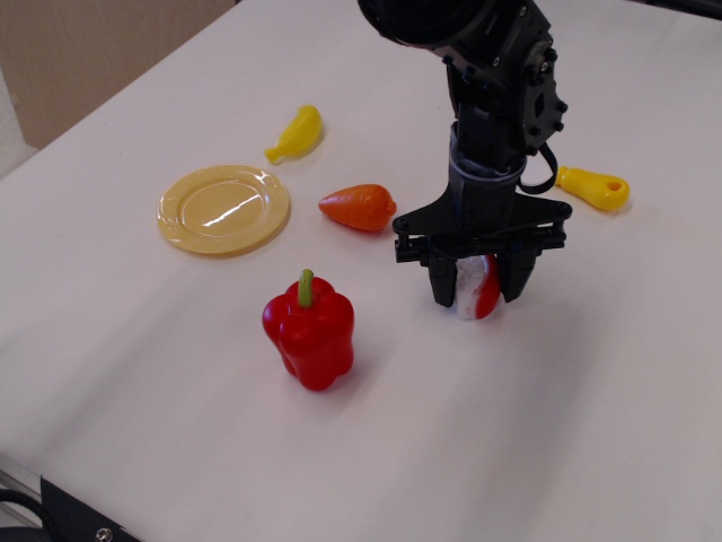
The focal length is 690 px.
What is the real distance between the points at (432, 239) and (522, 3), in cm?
15.7
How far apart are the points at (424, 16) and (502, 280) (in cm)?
23.7
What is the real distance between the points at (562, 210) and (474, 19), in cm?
18.5
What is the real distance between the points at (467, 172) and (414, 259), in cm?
7.4
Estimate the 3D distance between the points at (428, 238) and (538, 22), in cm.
14.5
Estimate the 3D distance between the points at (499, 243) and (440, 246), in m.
0.036
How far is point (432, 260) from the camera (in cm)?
39.7
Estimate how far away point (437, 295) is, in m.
0.423
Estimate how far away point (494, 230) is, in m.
0.386
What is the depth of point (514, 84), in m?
0.299
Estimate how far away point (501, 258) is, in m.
0.438
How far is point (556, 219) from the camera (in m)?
0.391
